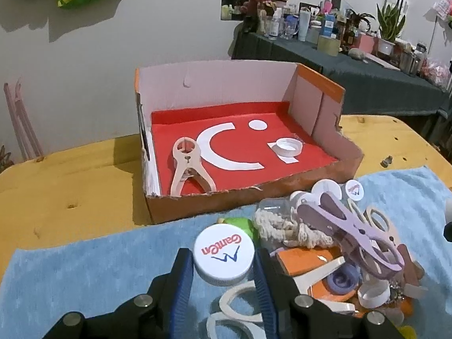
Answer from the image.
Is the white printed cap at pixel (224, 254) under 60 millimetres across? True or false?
true
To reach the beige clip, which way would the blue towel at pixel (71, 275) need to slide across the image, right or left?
right
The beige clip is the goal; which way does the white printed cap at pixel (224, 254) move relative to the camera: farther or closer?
farther
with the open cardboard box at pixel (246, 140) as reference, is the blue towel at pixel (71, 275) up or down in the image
down
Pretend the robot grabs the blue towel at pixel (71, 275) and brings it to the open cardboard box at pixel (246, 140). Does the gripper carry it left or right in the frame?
right
